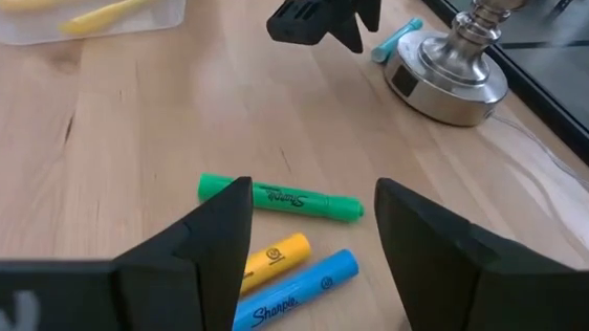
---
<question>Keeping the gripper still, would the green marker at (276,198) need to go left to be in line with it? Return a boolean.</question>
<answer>False</answer>
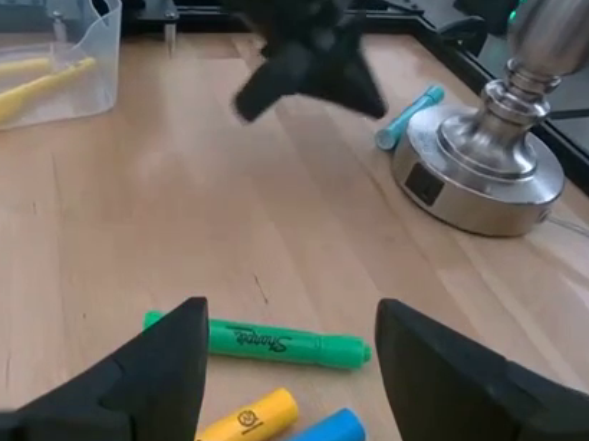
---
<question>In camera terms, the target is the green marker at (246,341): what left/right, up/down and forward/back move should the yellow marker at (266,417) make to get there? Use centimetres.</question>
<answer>1.0 cm to the left / 3.1 cm up / 2.6 cm forward</answer>
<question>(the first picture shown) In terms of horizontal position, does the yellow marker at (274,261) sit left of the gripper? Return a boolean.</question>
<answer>True</answer>
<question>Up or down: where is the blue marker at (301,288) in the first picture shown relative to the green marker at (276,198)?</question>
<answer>Down</answer>
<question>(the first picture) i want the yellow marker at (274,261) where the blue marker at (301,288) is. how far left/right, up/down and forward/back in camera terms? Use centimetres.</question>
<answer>1.7 cm to the right / 1.4 cm down / 0.7 cm back</answer>
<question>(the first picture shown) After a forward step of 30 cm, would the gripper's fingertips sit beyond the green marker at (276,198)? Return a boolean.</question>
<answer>True</answer>
